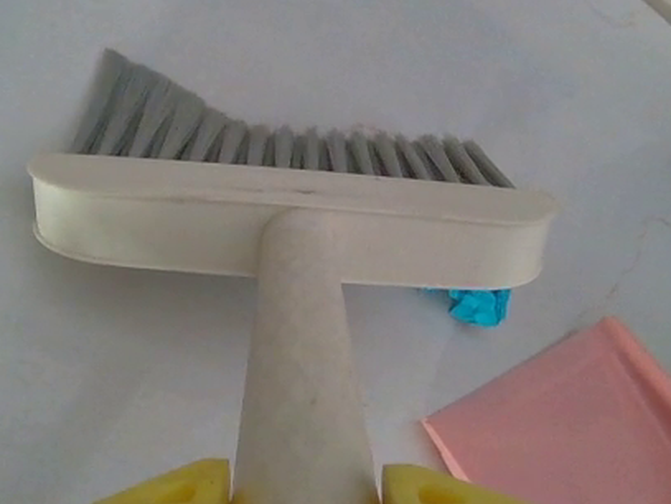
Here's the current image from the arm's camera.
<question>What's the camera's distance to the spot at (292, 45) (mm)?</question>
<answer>Roughly 294 millimeters</answer>
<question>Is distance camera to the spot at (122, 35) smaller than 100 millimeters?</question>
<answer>Nope</answer>
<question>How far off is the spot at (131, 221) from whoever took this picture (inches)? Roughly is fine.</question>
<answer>Roughly 7 inches</answer>
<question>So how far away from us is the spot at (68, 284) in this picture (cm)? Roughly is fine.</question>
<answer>Roughly 20 centimeters</answer>
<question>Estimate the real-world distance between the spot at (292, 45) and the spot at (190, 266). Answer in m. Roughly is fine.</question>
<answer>Roughly 0.15 meters</answer>
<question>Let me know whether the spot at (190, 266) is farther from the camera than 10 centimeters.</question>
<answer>Yep</answer>
